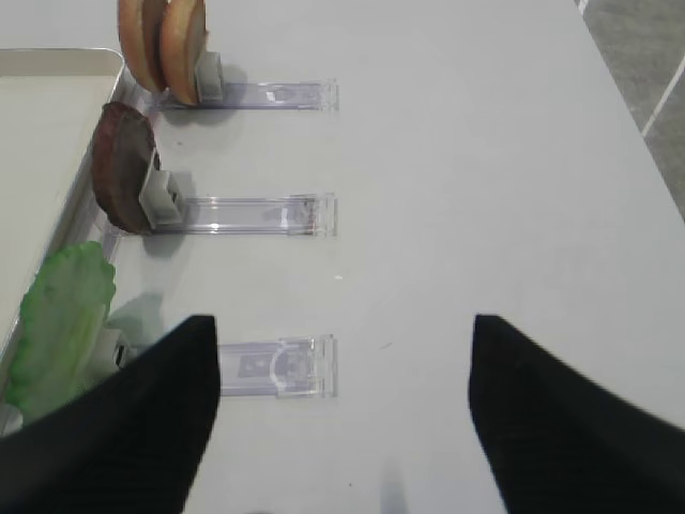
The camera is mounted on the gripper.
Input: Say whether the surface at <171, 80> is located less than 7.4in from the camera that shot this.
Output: No
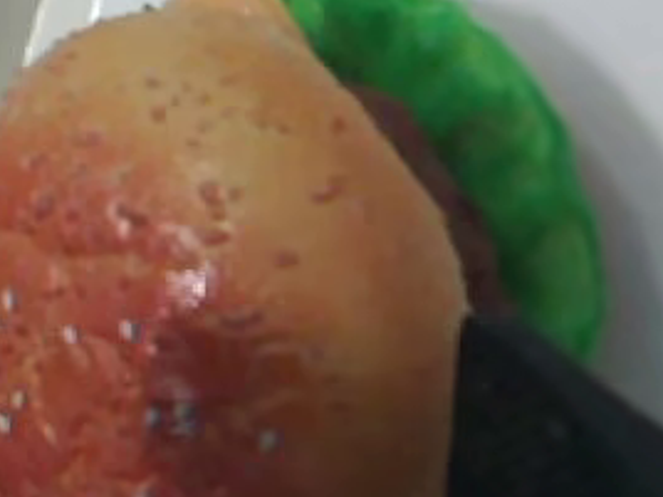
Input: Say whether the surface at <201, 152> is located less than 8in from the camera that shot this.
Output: Yes
